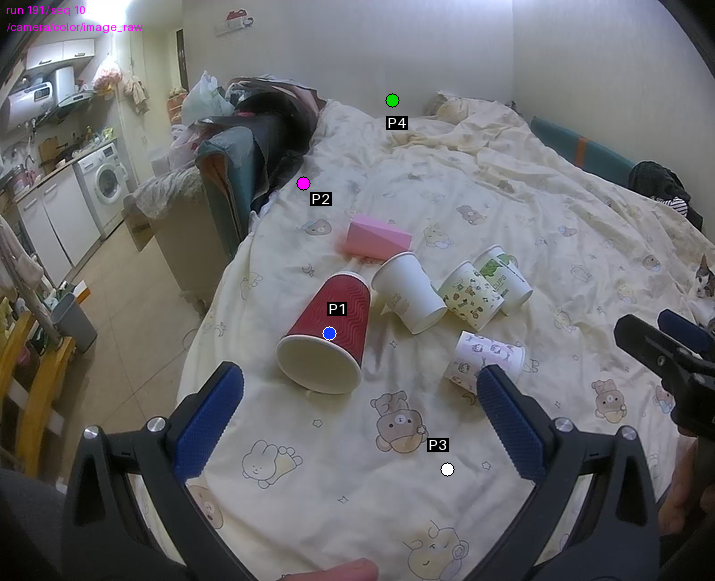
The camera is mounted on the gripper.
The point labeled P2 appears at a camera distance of 60.5 centimetres.
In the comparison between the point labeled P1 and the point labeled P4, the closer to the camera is the point labeled P1.
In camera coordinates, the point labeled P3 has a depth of 20.2 centimetres.
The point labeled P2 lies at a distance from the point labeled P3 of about 61.3 centimetres.
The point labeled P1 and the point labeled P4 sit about 159.4 centimetres from each other.
